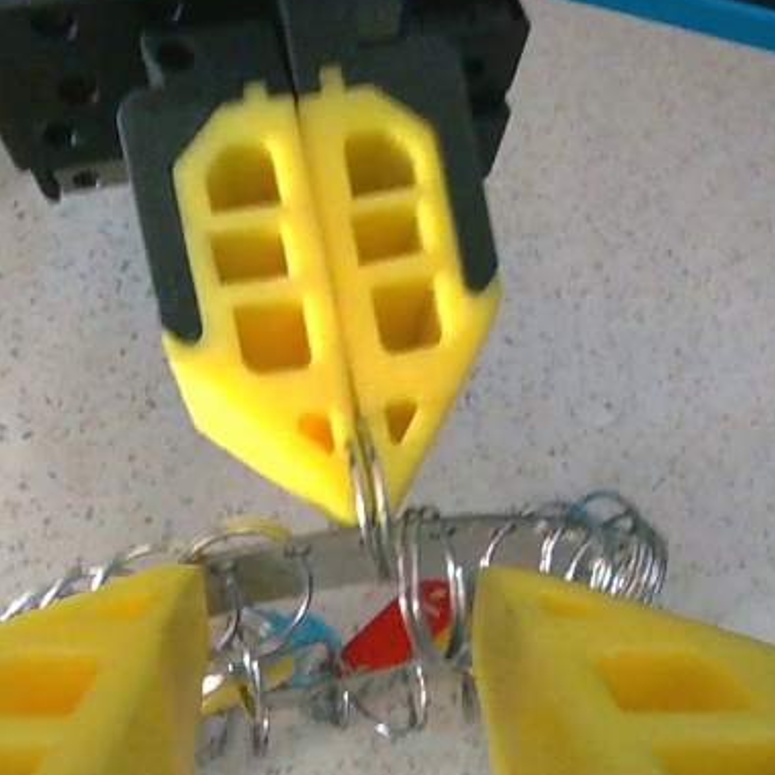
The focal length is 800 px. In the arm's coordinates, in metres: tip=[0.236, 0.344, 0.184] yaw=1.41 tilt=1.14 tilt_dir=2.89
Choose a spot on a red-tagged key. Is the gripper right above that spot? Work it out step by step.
Red-tagged key: pixel (381, 645)
Spot straight below the gripper: below the picture
Gap right in the picture ≈ 0.048 m
Gap up in the picture ≈ 0.044 m
Picture right, in the arm's axes = (cos(yaw), sin(yaw)) = (cos(1.41), sin(1.41)) = (0.160, 0.987)
Picture up, in the arm's axes = (-sin(yaw), cos(yaw)) = (-0.987, 0.160)
Move = gap right * picture right + gap up * picture up = 0.048 * (0.160, 0.987) + 0.044 * (-0.987, 0.160) = (-0.036, 0.054) m
Goal = tip + move = (0.236, 0.344) + (-0.036, 0.054) = (0.200, 0.398) m
Length of the move = sqrt((-0.036)^2 + 0.054^2) = 0.065 m
Lined up (within 0.02 m)? 0.065 >= 0.02, so no
